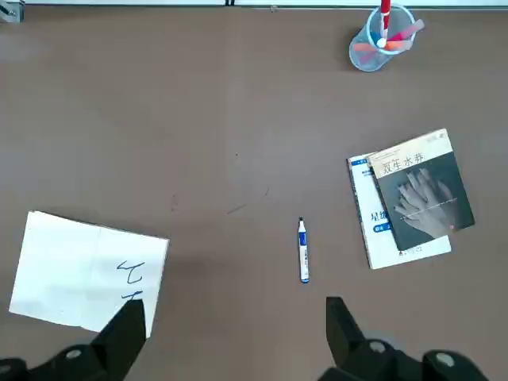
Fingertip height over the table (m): 0.485
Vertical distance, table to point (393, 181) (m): 0.024
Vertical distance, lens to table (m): 0.639
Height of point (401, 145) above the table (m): 0.025
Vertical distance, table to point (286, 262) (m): 0.000
